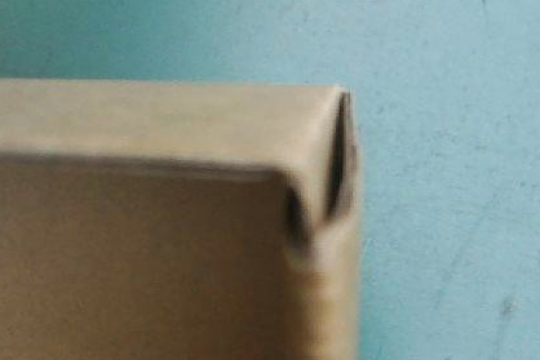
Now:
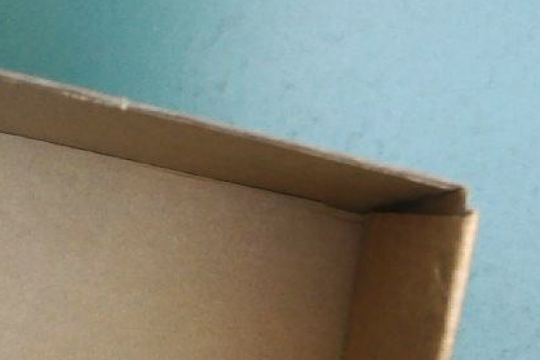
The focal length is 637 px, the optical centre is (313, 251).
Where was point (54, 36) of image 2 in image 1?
out of view
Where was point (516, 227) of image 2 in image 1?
[411, 72]
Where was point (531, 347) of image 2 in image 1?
[427, 163]
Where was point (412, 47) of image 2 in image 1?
out of view
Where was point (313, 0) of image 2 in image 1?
out of view
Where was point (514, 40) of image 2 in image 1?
out of view
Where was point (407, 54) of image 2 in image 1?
out of view
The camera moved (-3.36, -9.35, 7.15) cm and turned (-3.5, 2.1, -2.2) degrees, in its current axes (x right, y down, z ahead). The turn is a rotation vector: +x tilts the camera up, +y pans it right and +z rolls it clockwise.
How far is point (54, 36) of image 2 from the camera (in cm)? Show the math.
Match in image 1: out of view, so can't triangulate
Estimated depth ≈ 22.1 cm
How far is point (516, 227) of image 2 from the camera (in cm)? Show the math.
Match in image 1: (411, 72)
Lens distortion: small
Corrected for the turn = (411, 72) rotated by (3.5, -2.1, 2.2) degrees = (396, 34)
Shift in y = 34 - 227 = -193 px
Pixels from centre = 34 - 251 = -217 px
Depth = (focal length * move down - pixels from centre * move ahead) / shift = (637 * (-9.35) - (-217) * 7.15) / (-193) = (-5955.95 - (-1551.55)) / (-193) = -4404.4 / (-193) = 22.8 cm
